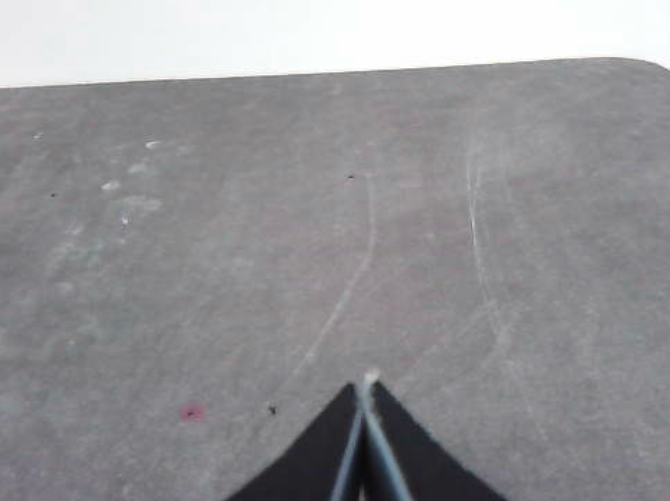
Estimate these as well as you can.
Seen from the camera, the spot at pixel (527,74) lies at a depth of 70.4 centimeters.
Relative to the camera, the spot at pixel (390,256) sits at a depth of 39.1 centimeters.
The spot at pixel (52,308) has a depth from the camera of 35.9 centimeters.
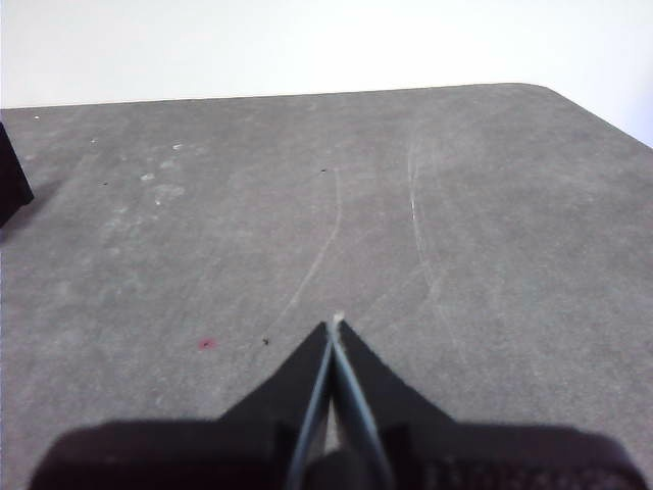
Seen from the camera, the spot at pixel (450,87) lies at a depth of 73.7 centimeters.
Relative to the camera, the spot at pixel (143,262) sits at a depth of 35.6 centimeters.
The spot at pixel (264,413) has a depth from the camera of 8.0 centimeters.
